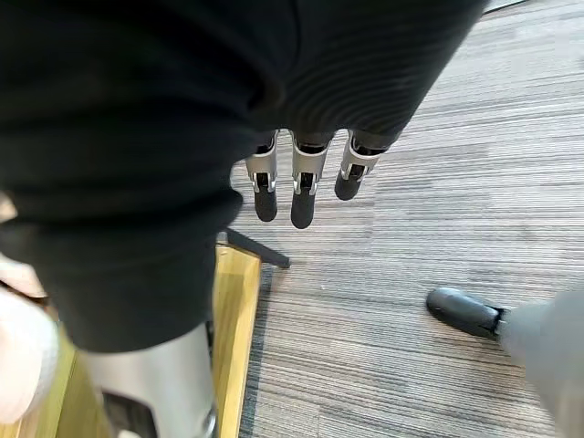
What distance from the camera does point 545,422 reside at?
0.423 meters

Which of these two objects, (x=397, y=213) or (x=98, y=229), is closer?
(x=98, y=229)

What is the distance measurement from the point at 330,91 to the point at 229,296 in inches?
20.90

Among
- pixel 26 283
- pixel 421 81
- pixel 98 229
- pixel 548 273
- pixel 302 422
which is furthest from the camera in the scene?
pixel 302 422

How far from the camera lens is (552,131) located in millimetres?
518

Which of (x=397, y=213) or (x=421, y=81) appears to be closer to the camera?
(x=421, y=81)

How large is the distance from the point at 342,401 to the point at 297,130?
596mm

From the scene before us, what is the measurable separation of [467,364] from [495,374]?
0.140ft

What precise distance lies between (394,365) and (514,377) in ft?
0.616

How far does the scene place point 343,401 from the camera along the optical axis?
53.7 cm

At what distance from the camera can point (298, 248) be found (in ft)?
2.129

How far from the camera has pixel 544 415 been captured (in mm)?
426

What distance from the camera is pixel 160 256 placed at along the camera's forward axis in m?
0.050

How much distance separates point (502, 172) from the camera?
533 millimetres

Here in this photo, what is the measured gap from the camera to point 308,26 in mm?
47

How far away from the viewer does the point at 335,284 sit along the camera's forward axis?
0.597 meters

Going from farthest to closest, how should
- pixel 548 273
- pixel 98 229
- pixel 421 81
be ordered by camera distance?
pixel 548 273, pixel 421 81, pixel 98 229

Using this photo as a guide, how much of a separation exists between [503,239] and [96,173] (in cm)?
63.5

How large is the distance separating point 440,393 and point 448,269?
0.725 ft

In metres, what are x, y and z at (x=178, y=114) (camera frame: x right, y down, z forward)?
(-0.016, -0.018, 0.043)

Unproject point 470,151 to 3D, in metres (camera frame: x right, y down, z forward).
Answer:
(0.384, -0.162, 0.564)

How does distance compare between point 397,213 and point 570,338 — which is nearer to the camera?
point 570,338

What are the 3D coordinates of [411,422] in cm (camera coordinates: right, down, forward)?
(22.8, 34.3, 48.8)
